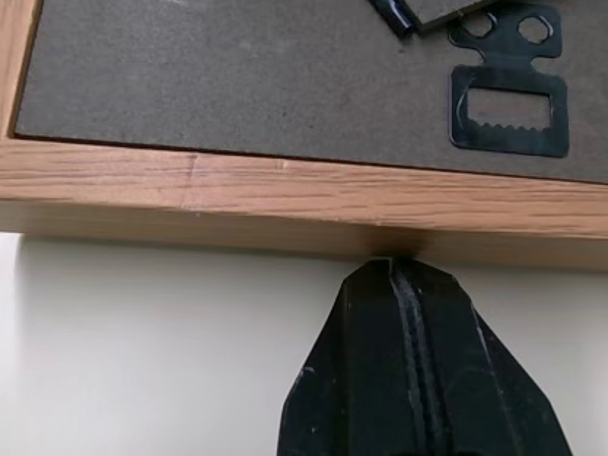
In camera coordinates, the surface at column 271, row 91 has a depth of 3.5 in.
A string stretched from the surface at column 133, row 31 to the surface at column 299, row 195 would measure 1.5 in.
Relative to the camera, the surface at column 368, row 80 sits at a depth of 3.6 in.
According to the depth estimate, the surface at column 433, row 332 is 2.7 in from the camera.
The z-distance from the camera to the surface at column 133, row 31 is 3.5 in.
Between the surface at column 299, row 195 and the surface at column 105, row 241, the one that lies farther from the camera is the surface at column 105, row 241.
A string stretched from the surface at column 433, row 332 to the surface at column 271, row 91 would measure 1.7 in.
